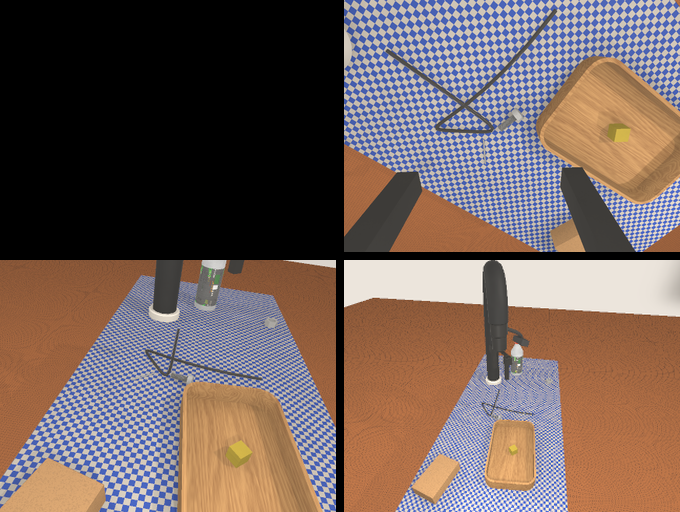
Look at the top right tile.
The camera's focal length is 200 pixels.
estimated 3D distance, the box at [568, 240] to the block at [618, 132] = 0.24 metres
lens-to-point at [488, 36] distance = 0.31 metres
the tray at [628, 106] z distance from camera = 0.36 metres
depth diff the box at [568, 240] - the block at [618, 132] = 0.07 metres
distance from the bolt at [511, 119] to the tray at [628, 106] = 0.21 metres
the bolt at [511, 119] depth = 0.34 metres
